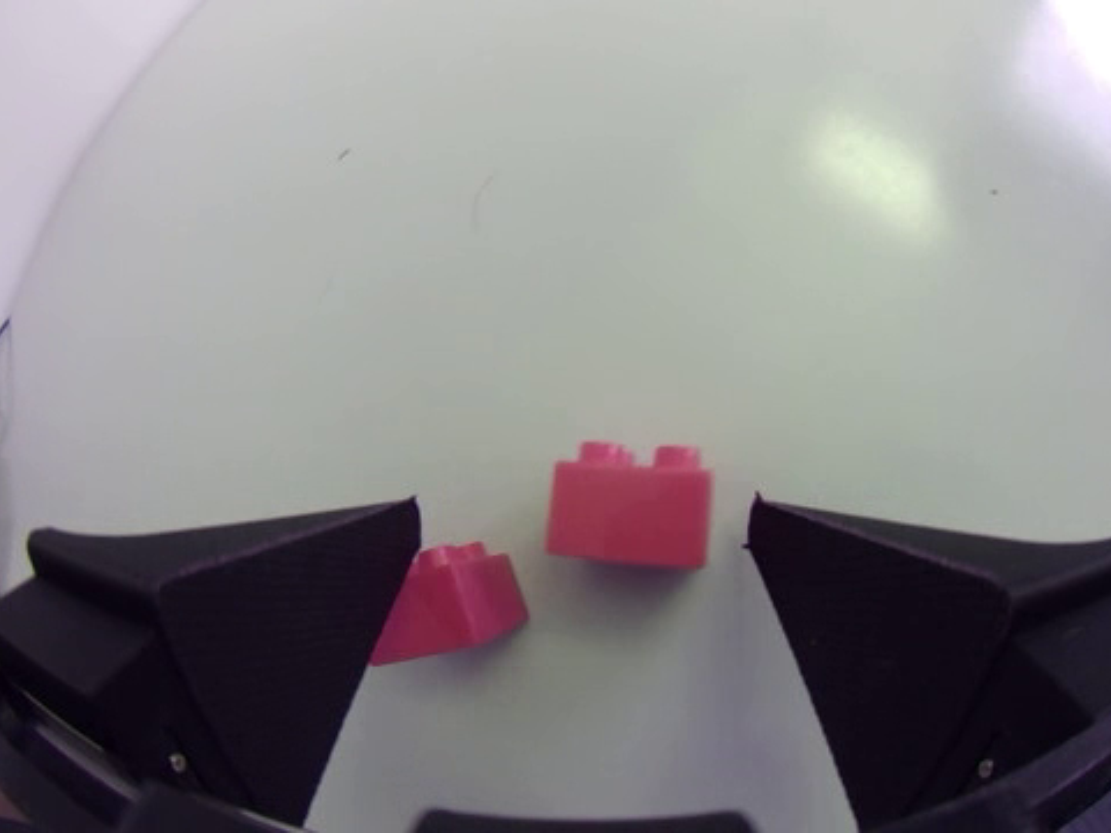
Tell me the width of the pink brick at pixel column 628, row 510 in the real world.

It measures about 2.1 cm.

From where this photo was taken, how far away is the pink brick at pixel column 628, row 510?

About 9.8 cm from the camera.

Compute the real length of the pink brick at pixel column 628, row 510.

Approximately 3.1 cm.

